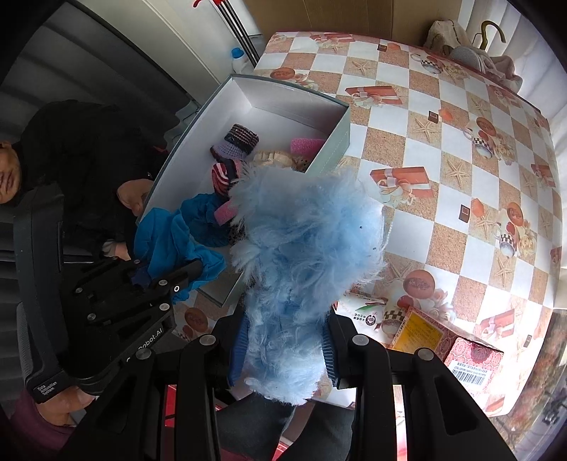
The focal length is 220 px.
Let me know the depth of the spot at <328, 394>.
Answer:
about 27.3 cm
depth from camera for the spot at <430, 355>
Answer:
about 6.1 cm
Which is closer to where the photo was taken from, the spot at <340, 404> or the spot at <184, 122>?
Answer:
the spot at <340, 404>
